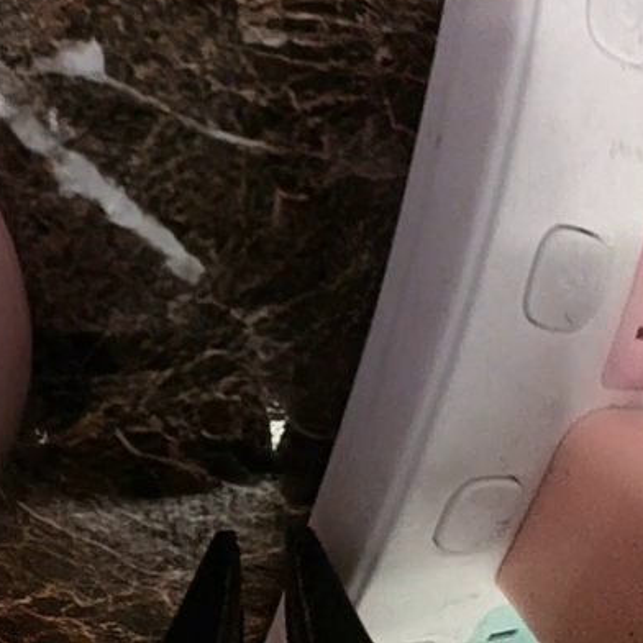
Should the long white power strip seen at column 558, row 135 be moved right or left so that it lands in the horizontal middle of the photo?
Answer:
left
Down or up — which way should the gripper shift in the frame to approach the long white power strip seen at column 558, row 135?
Answer:
up
